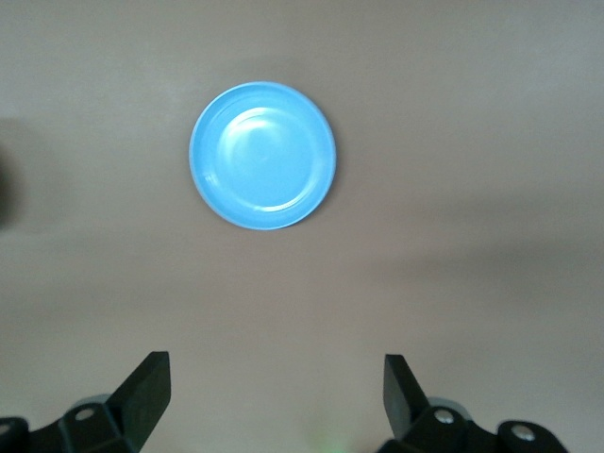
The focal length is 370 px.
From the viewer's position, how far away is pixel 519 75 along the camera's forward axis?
471 mm

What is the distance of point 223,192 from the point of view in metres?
0.527

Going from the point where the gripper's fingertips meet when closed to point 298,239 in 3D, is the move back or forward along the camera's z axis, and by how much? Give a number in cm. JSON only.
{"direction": "forward", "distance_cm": 38.3}

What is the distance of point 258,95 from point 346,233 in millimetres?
229

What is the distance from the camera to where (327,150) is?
494mm

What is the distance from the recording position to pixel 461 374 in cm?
58.3

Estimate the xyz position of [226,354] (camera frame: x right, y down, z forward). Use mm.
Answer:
(-130, 210, 606)

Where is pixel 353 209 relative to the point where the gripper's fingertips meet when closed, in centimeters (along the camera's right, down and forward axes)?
(8.2, -8.6, 36.6)

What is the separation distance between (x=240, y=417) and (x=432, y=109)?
586 millimetres

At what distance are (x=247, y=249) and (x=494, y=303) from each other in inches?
15.05

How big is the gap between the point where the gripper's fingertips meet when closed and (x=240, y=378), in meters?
0.502

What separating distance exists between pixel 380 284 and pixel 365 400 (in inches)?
8.29

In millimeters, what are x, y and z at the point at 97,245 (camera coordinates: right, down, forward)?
(-327, 28, 574)

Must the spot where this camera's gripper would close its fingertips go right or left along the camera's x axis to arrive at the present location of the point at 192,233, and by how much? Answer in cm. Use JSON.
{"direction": "left", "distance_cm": 15.9}

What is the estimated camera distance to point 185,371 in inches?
24.41

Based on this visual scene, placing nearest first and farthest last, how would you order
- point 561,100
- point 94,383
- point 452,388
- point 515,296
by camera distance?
1. point 561,100
2. point 515,296
3. point 452,388
4. point 94,383

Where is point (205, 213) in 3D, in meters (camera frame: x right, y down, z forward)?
(-0.149, -0.021, 0.548)

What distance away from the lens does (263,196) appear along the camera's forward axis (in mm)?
526

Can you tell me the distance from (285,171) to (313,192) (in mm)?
50

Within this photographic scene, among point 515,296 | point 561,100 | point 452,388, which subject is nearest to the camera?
point 561,100

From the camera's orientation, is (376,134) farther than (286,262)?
No

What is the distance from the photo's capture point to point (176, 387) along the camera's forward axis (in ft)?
2.065

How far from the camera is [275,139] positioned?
0.505 metres

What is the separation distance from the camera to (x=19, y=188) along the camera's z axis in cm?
55.9

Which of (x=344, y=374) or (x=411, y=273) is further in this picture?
(x=344, y=374)

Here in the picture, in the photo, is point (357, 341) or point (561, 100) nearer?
point (561, 100)

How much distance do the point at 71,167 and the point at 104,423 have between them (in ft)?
1.809
